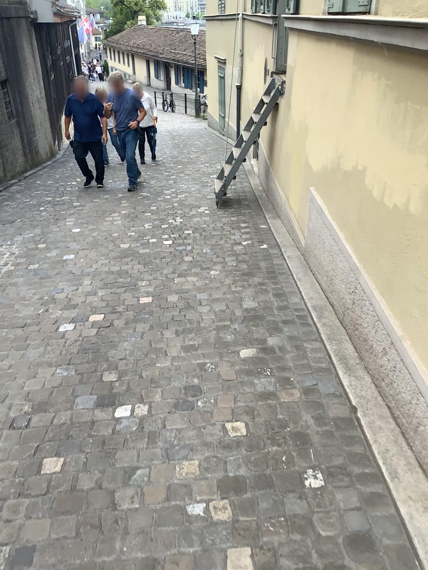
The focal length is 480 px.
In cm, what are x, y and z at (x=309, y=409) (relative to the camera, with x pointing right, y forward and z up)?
(44, 218, -60)

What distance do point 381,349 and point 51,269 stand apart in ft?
9.52

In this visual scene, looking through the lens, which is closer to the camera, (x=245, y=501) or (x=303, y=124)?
(x=245, y=501)

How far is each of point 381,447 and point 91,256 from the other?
3.11 meters

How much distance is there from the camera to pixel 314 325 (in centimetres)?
289

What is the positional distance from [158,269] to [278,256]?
3.41 ft

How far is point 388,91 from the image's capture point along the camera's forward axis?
6.74 ft

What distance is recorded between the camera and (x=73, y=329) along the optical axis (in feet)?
9.90

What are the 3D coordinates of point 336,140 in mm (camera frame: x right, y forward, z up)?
(748, 2881, 840)

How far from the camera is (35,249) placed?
454 cm

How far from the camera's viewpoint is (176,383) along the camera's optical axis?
8.01 ft

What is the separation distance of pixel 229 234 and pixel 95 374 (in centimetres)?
254

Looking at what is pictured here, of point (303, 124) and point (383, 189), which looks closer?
point (383, 189)

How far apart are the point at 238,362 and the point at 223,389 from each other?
0.25 meters

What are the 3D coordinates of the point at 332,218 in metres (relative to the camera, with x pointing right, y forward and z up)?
(0.75, 2.98, 0.38)

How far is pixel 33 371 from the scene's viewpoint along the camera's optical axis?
8.49ft

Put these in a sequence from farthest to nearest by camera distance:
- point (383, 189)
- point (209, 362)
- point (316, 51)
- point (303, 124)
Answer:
point (303, 124) → point (316, 51) → point (209, 362) → point (383, 189)

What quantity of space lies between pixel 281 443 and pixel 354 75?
6.21 ft

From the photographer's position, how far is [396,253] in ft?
6.56

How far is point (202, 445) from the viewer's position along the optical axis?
2.01 meters

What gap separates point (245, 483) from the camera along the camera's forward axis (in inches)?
70.8

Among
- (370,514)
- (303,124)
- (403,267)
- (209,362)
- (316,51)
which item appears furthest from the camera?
(303,124)

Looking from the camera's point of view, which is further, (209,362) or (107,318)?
(107,318)
